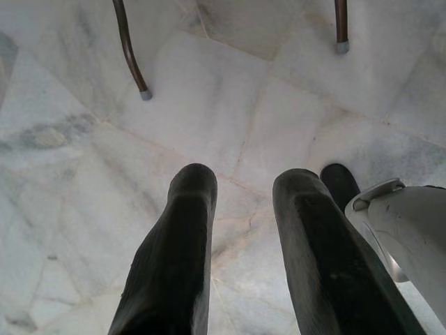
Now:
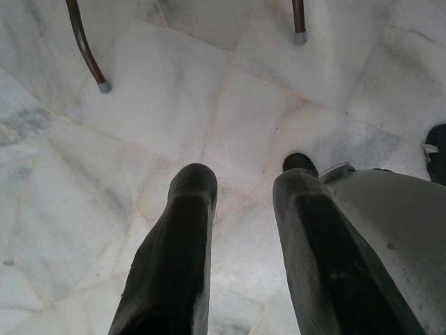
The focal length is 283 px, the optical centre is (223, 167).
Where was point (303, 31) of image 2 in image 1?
[345, 40]
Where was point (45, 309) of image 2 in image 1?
[83, 304]
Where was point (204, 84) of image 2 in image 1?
[242, 93]
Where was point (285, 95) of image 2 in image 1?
[324, 105]
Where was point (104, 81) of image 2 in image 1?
[146, 89]
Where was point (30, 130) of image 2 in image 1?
[76, 134]
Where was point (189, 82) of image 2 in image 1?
[228, 91]
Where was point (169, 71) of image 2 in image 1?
[208, 80]
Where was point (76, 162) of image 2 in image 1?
[116, 165]
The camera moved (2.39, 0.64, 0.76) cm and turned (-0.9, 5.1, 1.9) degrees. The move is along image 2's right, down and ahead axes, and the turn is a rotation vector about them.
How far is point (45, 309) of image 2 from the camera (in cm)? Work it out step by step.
Match in image 1: (83, 304)
Lens distortion: small
Corrected for the turn = (83, 304) rotated by (0.9, -5.1, -1.9) degrees = (56, 310)
Shift in x = 56 − 45 = 11 px
Pixels from centre = 56 − 223 = -167 px
Depth = (focal length × move right − pixels from centre × move ahead) ÷ shift = (283 × 2.39 − (-167) × 0.76) ÷ 11 = (676.37 − (-126.92)) ÷ 11 = 803.29 ÷ 11 = 73.0 cm
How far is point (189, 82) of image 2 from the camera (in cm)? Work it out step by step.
Match in image 1: (228, 91)
Lens distortion: small
Corrected for the turn = (228, 91) rotated by (0.9, -5.1, -1.9) degrees = (200, 86)
Shift in x = 200 − 189 = 11 px
Pixels from centre = 200 − 223 = -23 px
Depth = (focal length × move right − pixels from centre × move ahead) ÷ shift = (283 × 2.39 − (-23) × 0.76) ÷ 11 = (676.37 − (-17.48)) ÷ 11 = 693.85 ÷ 11 = 63.1 cm
